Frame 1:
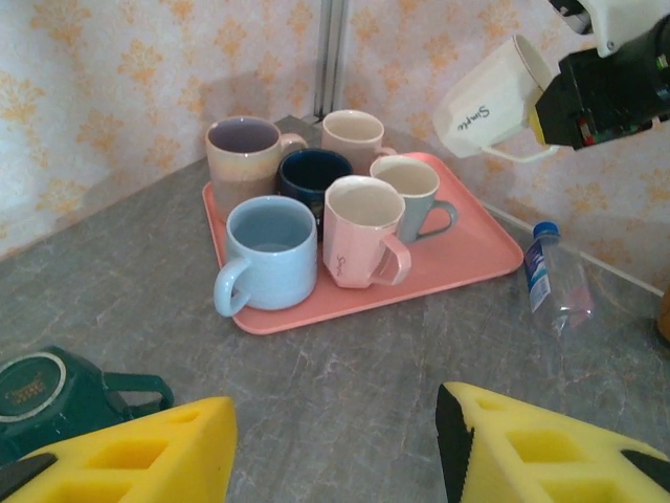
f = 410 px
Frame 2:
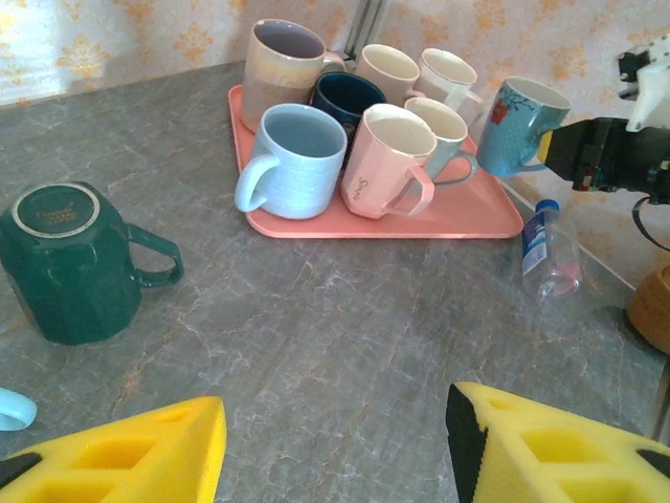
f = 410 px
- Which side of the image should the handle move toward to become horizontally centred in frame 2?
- right
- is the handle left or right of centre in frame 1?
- left
